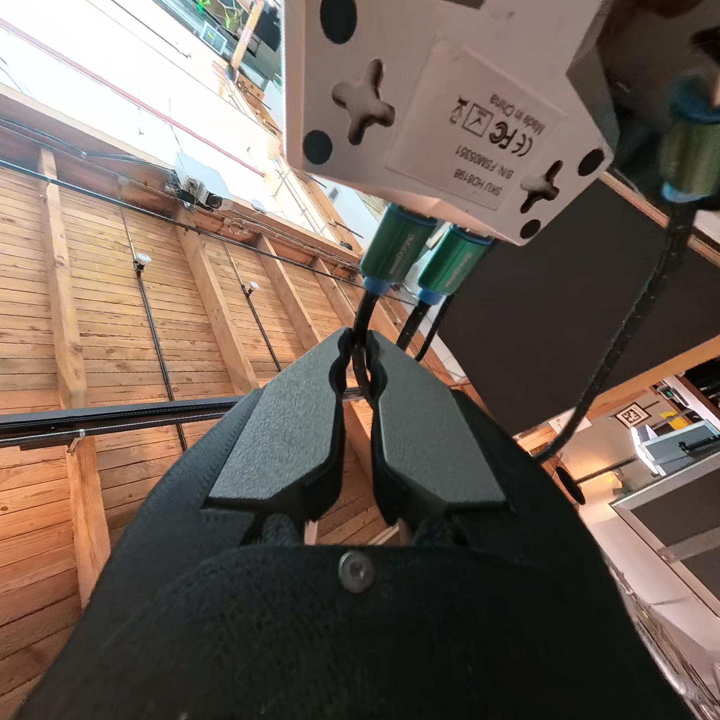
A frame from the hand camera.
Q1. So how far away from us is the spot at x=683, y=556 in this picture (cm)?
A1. 60.1 cm

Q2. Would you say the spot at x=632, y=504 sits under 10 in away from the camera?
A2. no

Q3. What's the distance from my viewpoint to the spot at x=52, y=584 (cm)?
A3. 157.5 cm

